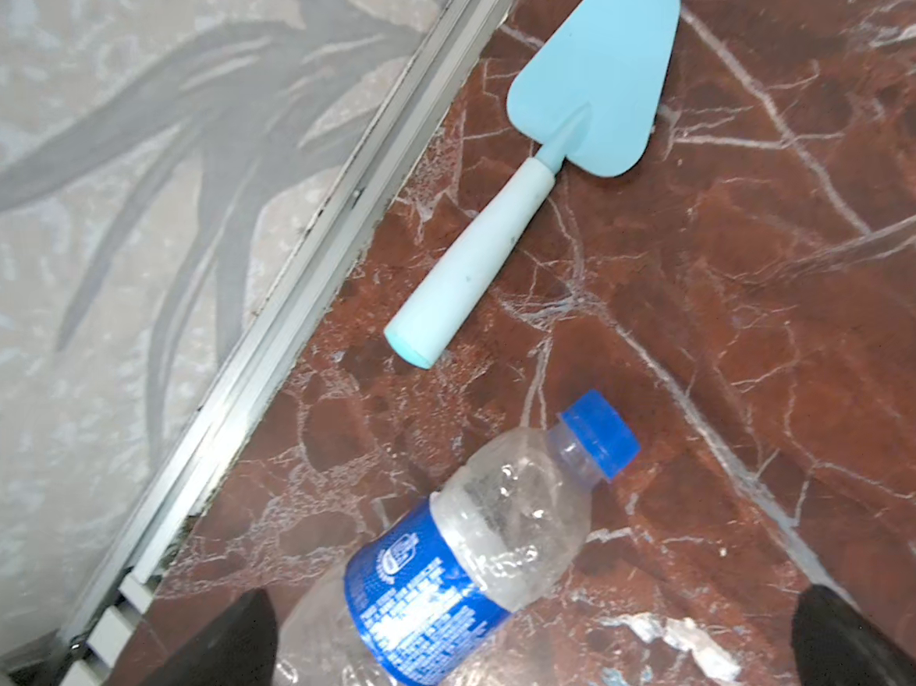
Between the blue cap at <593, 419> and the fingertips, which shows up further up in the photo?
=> the blue cap at <593, 419>
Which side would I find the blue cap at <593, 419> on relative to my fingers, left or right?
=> right
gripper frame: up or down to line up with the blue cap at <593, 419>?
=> down
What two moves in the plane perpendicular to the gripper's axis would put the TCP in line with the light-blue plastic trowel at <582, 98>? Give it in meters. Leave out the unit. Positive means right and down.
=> (0.026, -0.065)
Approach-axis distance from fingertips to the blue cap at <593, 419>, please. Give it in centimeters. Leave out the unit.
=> 10.0
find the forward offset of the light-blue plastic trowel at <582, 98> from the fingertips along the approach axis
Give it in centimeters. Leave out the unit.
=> 20.5
